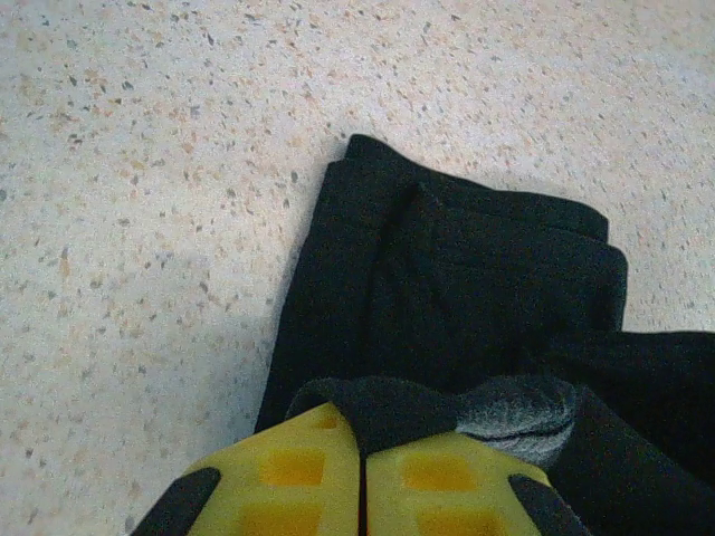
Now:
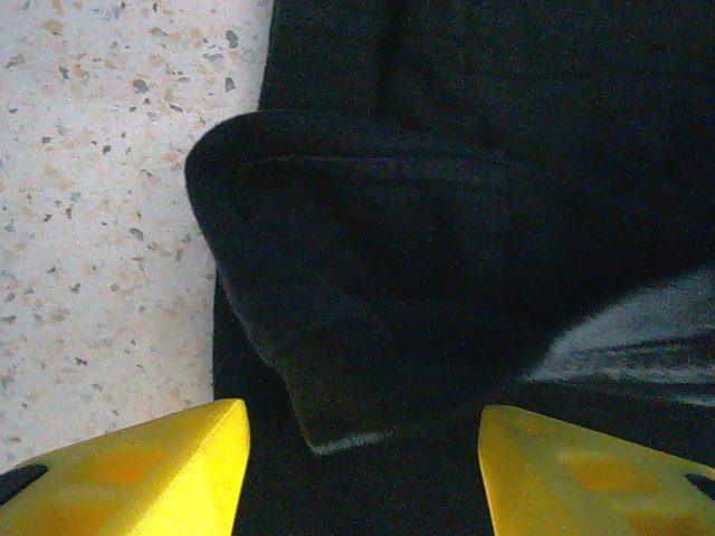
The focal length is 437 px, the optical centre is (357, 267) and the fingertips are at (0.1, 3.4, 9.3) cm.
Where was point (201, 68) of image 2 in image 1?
[271, 191]
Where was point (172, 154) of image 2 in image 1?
[240, 241]
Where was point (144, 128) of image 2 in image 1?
[227, 222]
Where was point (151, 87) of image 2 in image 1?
[237, 195]
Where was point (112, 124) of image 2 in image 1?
[208, 214]
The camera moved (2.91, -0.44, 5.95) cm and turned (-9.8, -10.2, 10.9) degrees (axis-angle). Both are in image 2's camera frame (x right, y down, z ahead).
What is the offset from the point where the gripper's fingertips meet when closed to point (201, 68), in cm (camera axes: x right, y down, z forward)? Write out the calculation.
Same point in image 1: (271, 191)
Lens distortion: small
With the camera's turn undone = (271, 191) rotated by (9.8, 10.2, -10.9) degrees = (327, 125)
Shift in x = 327 - 201 = 126 px
Pixels from centre = 327 - 357 = -30 px
Depth = (focal length * move right - pixels from centre * move ahead) / shift = (437 * 2.91 - (-30) * 5.95) / 126 = (1271.67 - (-178.5)) / 126 = 1450.17 / 126 = 11.5 cm
Right of the camera = (x - centre x) * depth / focal length = (201 - 357) * 11.5 / 437 = -4.1 cm
Down from the camera = (y - centre y) * depth / focal length = (68 - 267) * 11.5 / 437 = -5.2 cm
From the fingertips = (right, down, depth) - fingertips = (-4.1, -5.2, 11.5) - (0.1, 3.4, 9.3) = (-4.2, -8.6, 2.2) cm
Between the fingers? no
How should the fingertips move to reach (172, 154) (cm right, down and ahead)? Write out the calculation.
Same point in image 1: (240, 241)
Lens distortion: small
With the camera's turn undone = (240, 241) rotated by (9.8, 10.2, -10.9) degrees = (309, 182)
Shift in x = 309 - 172 = 137 px
Pixels from centre = 309 - 357 = -48 px
Depth = (focal length * move right - pixels from centre * move ahead) / shift = (437 * 2.91 - (-48) * 5.95) / 137 = (1271.67 - (-285.6)) / 137 = 1557.27 / 137 = 11.4 cm
Right of the camera = (x - centre x) * depth / focal length = (172 - 357) * 11.4 / 437 = -4.8 cm
Down from the camera = (y - centre y) * depth / focal length = (154 - 267) * 11.4 / 437 = -2.9 cm
From the fingertips = (right, down, depth) - fingertips = (-4.8, -2.9, 11.4) - (0.1, 3.4, 9.3) = (-4.9, -6.3, 2.1) cm
Between the fingers? no
